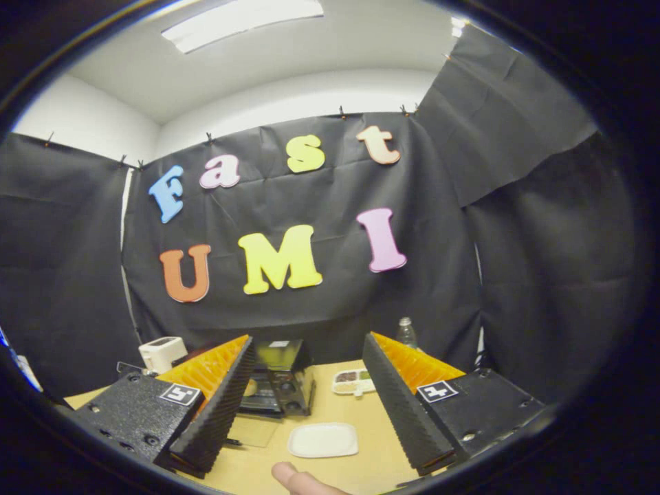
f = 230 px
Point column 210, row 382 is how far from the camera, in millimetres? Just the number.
78
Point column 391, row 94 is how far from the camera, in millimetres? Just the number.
1287
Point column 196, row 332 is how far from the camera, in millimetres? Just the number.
872
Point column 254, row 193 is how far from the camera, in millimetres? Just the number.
1014
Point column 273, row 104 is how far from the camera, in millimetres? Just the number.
1331
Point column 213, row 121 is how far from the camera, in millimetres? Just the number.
1352
